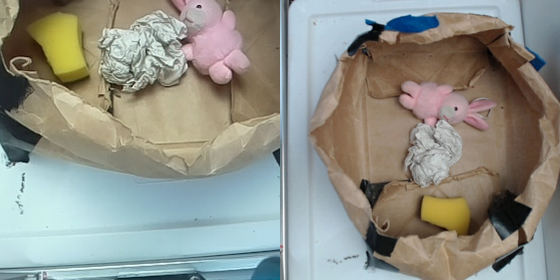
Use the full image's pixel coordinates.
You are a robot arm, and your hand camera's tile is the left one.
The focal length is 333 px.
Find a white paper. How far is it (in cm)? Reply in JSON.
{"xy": [141, 48], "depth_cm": 25.0}
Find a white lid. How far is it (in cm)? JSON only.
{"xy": [159, 217], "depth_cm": 27.8}
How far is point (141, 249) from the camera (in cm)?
27.7
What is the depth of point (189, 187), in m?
0.280
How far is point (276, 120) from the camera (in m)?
0.164
